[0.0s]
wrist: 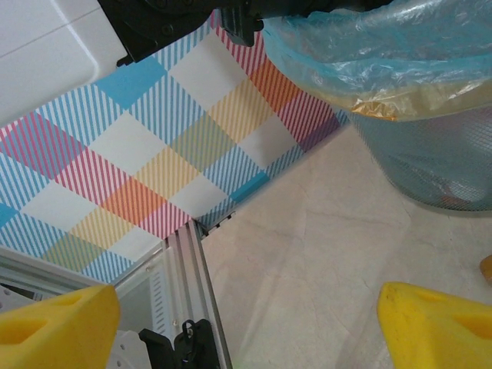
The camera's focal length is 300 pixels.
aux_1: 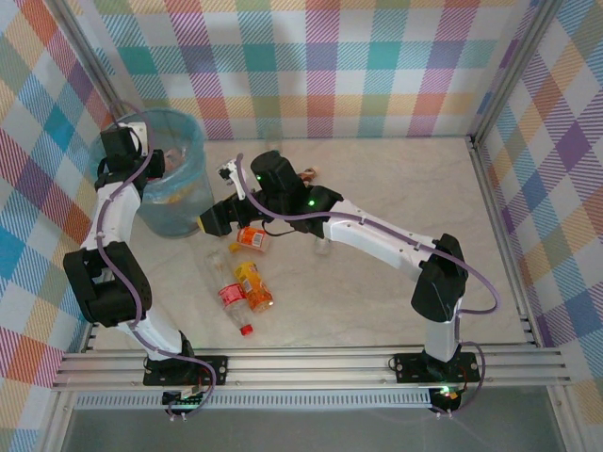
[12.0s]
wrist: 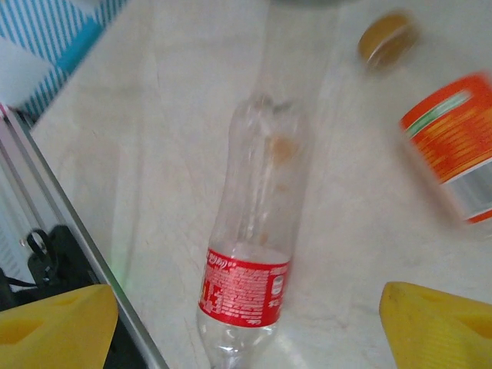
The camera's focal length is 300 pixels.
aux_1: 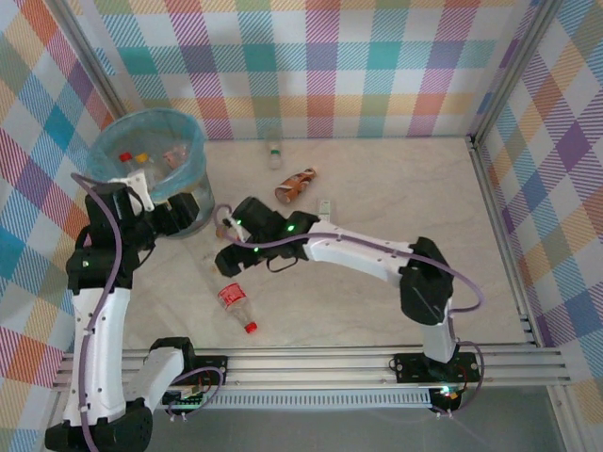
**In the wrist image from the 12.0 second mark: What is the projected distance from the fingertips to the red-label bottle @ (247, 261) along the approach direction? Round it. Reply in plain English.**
The fingertips would draw level with the red-label bottle @ (247, 261) after a forward move of 9 cm.

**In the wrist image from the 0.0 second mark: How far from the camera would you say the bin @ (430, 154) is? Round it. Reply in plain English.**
The bin @ (430, 154) appears at a camera distance of 27 cm.

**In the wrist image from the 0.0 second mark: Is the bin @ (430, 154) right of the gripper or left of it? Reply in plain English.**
Measured against the claw, the bin @ (430, 154) lies right.

